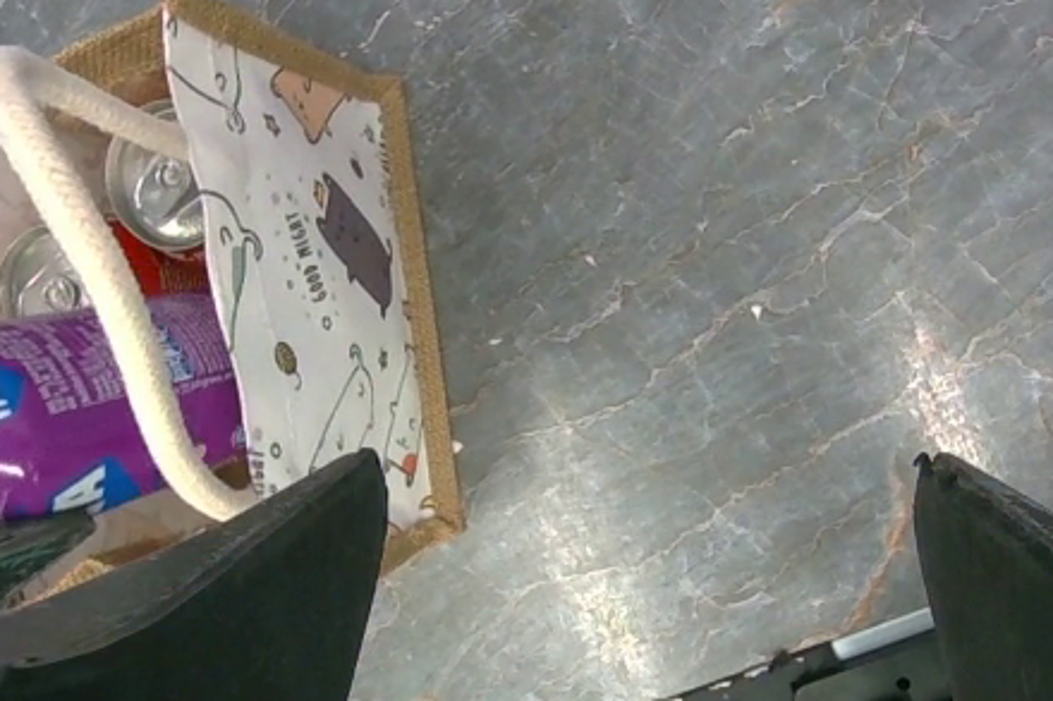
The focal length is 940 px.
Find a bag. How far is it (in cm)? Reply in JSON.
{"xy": [293, 139], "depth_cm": 34.6}
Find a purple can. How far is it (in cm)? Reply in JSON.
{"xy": [13, 415], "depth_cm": 25.3}
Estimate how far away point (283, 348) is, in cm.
31.7
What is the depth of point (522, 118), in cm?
42.8
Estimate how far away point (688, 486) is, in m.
0.43
